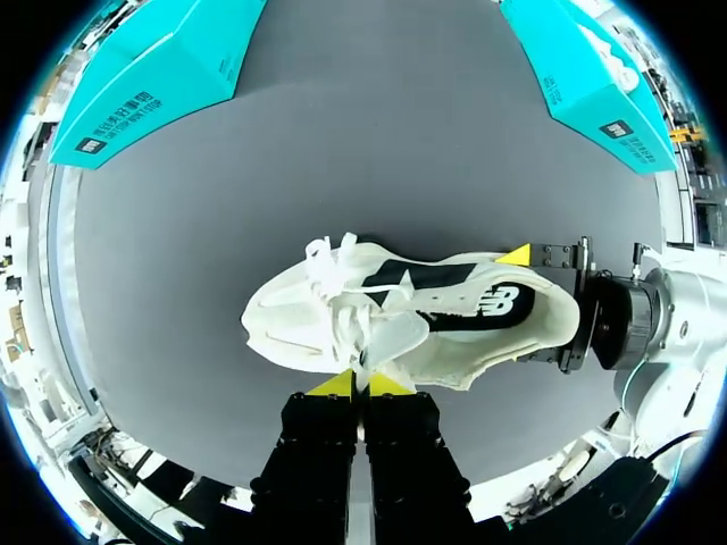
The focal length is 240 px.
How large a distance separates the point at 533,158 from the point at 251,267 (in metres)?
0.360

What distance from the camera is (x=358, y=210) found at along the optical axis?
0.227m

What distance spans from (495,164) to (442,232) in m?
0.109

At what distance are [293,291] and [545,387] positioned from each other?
0.395 meters

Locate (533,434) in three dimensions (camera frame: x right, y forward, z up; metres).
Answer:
(0.320, 0.289, -0.291)

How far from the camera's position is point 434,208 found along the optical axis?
22.8cm

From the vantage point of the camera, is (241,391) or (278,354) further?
(241,391)

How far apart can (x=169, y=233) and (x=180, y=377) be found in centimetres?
20.8

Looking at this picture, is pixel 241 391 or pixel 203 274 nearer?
pixel 203 274

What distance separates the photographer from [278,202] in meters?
0.224

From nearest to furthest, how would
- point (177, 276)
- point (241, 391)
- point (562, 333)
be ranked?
point (562, 333) < point (177, 276) < point (241, 391)

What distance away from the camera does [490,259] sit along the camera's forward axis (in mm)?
224

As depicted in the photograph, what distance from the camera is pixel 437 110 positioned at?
0.685 feet

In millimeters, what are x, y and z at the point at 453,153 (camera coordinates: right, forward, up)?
(98, 218, 133)

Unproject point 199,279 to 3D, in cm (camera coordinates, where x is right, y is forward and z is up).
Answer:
(-19.0, 23.6, -0.2)

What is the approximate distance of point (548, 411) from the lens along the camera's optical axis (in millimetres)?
281

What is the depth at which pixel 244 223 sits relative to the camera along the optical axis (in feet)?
0.744

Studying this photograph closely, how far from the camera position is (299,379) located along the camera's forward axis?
0.256 meters

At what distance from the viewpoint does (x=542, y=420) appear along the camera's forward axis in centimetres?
28.4

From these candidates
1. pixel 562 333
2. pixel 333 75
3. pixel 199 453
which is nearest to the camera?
pixel 562 333

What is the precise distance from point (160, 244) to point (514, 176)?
444 millimetres

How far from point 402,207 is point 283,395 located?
0.842ft
